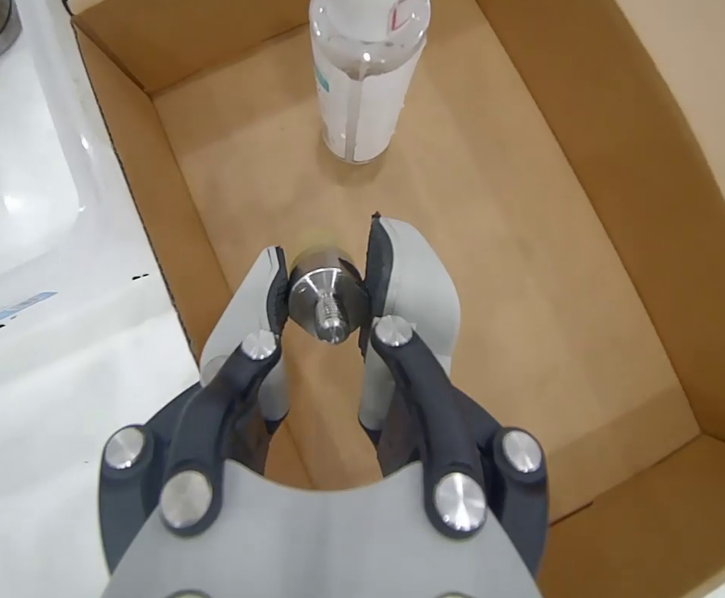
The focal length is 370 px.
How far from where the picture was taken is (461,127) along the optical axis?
199 millimetres

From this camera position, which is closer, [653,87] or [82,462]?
[653,87]

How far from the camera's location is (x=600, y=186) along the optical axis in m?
0.19

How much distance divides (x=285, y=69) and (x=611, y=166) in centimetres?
18.5

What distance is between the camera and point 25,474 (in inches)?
7.83

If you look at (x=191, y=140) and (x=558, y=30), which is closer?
(x=558, y=30)

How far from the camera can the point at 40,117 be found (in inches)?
7.56

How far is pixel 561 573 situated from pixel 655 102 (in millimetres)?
214

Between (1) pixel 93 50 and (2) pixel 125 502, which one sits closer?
(2) pixel 125 502

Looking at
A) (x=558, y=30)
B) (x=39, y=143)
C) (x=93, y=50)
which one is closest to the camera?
(x=93, y=50)

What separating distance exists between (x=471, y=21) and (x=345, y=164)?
118mm

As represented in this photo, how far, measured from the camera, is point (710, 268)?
16.0cm

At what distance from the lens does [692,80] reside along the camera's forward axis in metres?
0.14

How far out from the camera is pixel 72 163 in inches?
3.97

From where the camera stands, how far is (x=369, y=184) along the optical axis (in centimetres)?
19.8

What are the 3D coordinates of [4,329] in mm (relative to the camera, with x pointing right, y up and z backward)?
(-206, -19, -195)

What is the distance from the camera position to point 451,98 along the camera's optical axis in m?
0.20

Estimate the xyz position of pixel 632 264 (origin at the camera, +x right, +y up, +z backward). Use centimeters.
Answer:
(14.6, 1.8, -19.9)

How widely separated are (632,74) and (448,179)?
3.68 inches

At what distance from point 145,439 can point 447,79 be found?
0.22m

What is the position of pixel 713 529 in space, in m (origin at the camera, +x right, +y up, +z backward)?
(0.151, -0.100, -0.161)

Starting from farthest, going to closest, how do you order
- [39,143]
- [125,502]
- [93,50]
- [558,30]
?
[39,143] > [558,30] > [93,50] > [125,502]

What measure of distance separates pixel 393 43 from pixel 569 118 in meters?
0.13
